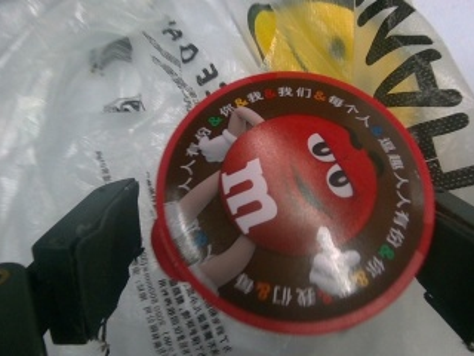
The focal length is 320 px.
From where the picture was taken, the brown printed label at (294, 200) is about 7.0 centimetres away.
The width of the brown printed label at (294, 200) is 5.9 centimetres.
